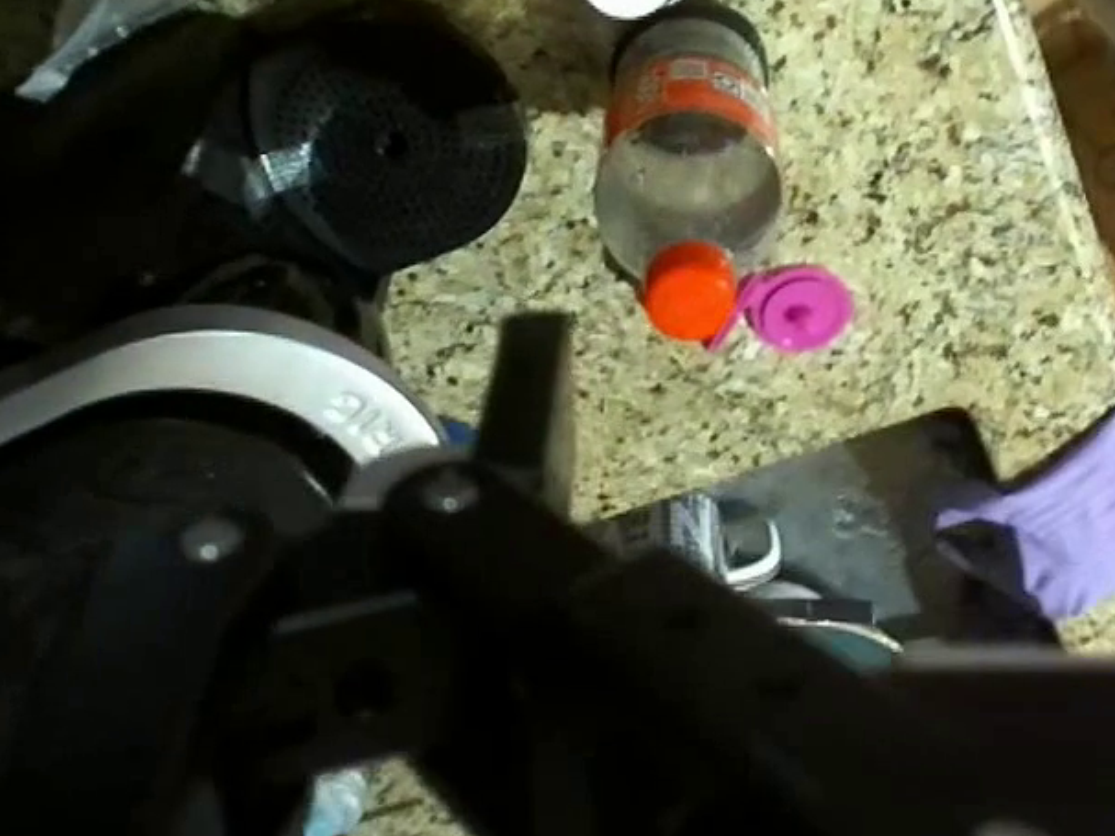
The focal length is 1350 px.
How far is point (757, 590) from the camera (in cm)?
96.2
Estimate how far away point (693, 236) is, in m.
0.47
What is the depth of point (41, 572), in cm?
36.4
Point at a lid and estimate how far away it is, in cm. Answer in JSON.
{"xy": [689, 274], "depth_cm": 43.6}
